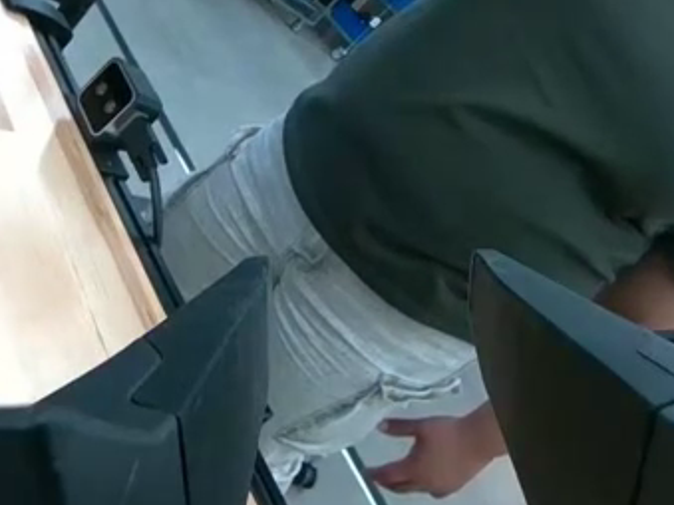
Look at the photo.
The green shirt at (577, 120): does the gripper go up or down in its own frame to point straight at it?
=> down
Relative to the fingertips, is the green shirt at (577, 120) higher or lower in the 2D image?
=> higher
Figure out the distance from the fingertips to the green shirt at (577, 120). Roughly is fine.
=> around 41 centimetres
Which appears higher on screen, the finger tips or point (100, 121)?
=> point (100, 121)
